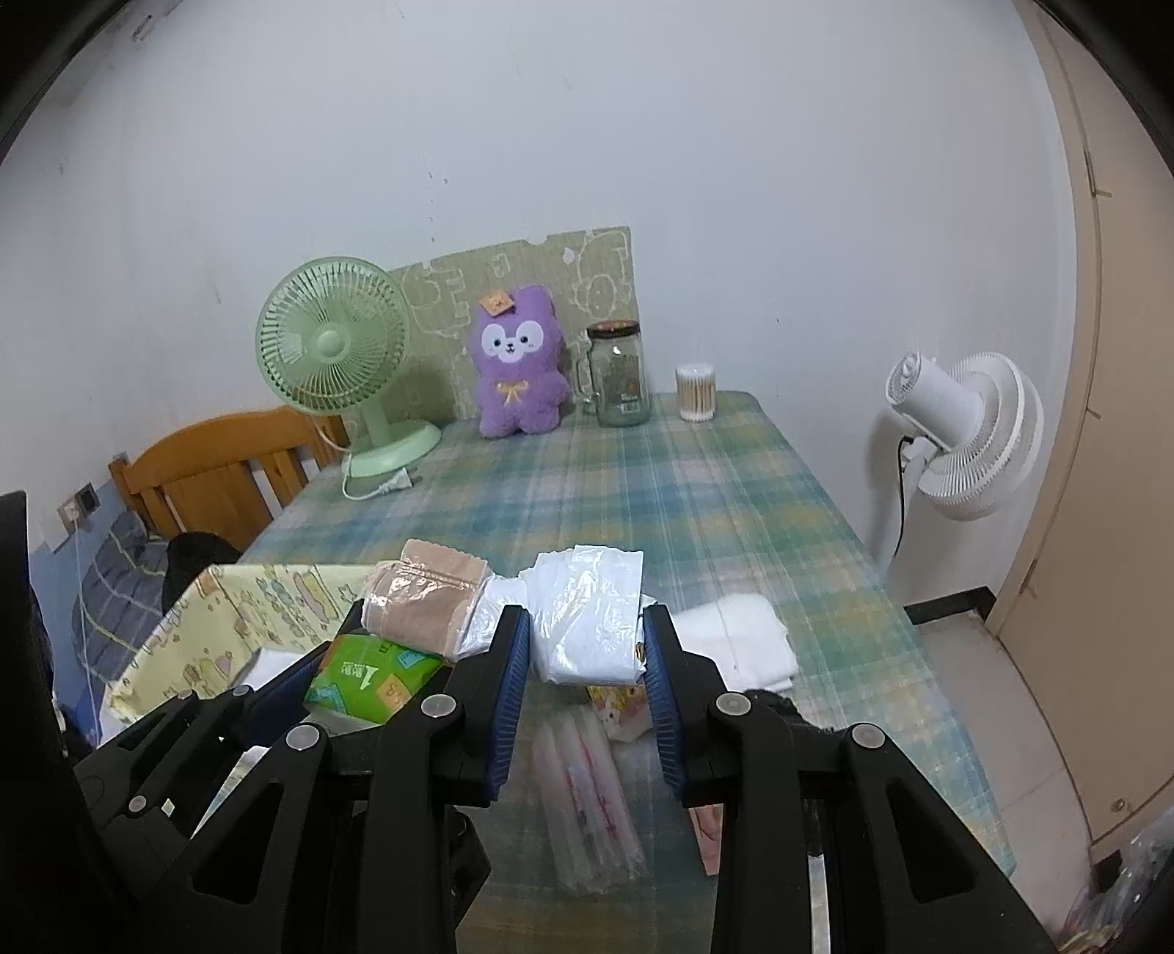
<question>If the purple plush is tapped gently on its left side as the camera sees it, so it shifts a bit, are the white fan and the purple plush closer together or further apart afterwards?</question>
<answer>Closer together.</answer>
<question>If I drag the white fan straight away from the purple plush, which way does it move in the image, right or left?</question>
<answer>Right.</answer>
